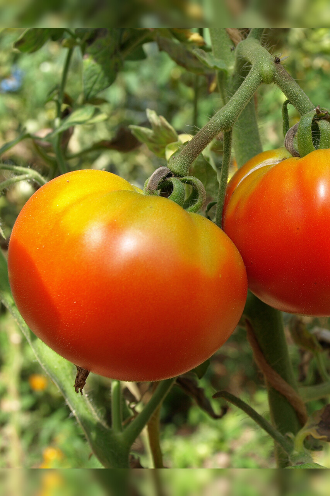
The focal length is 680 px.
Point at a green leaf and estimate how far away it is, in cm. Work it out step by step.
Position in the image: (101, 63)
Opposite edges: (88, 99), (114, 28)
Size in the image = sqrt((114 - 88)^2 + (99 - 28)^2) = 76 px
Actual size: about 3.8 cm
Distance = focal length * actual size / size in the image = 680 * 3.8 / 76 = 34.0 cm
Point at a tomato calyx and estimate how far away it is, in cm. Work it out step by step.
Position in the image: (176, 189)
Opposite edges: (148, 178), (205, 200)
Size in the image = sqrt((205 - 148)^2 + (200 - 178)^2) = 61 px
Actual size: about 2.2 cm
Distance = focal length * actual size / size in the image = 680 * 2.2 / 61 = 24.5 cm
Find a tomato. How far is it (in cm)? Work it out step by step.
Position in the image: (123, 279)
Opposite edges: (14, 227), (234, 328)
Size in the image = sqrt((234 - 14)^2 + (328 - 227)^2) = 242 px
Actual size: about 8.0 cm
Distance = focal length * actual size / size in the image = 680 * 8.0 / 242 = 22.5 cm
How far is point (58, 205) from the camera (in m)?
0.23
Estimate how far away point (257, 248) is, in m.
0.25
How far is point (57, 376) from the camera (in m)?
0.29
